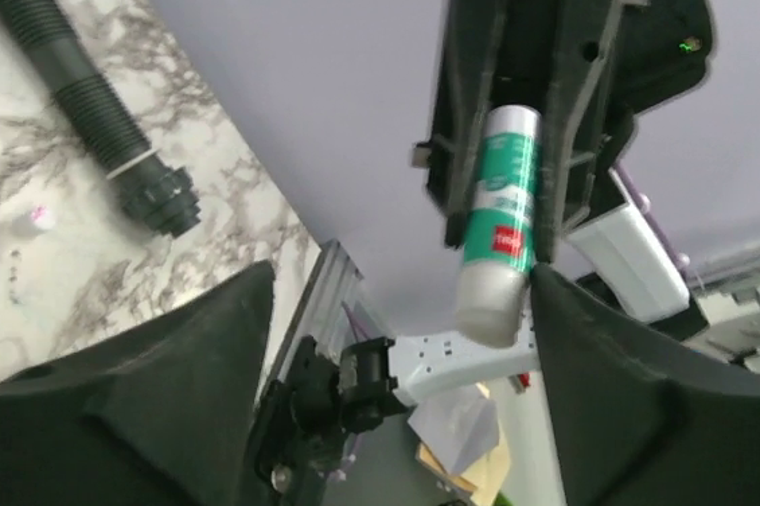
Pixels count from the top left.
The distance from the camera to the glue stick is 140 mm.
The glue stick measures 18 mm across.
